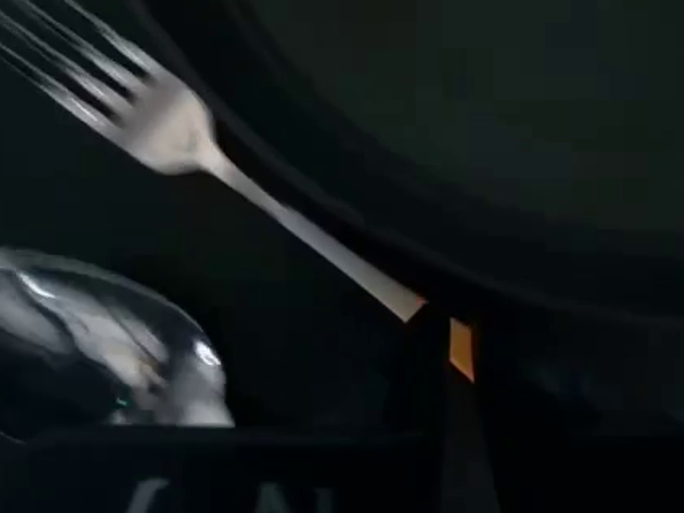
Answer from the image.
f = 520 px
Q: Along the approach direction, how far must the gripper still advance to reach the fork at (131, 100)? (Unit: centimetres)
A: 2.5 cm or so.
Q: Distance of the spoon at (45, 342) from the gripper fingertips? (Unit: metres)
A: My estimate: 0.093 m.
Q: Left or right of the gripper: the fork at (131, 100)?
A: Pretty sure it's left.
